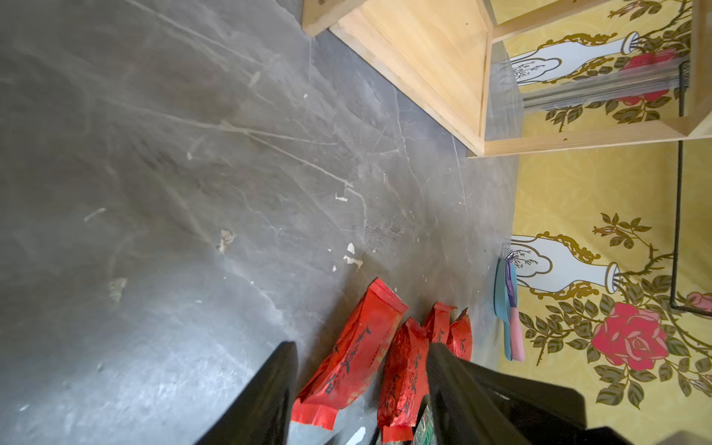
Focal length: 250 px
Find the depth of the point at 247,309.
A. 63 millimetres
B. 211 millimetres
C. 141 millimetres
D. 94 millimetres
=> C
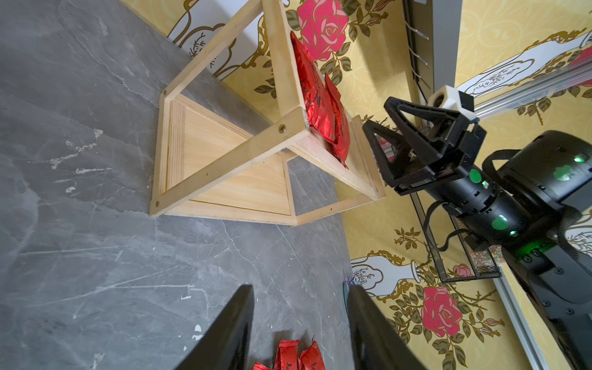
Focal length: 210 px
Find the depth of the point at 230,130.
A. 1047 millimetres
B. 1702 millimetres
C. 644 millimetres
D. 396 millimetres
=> D
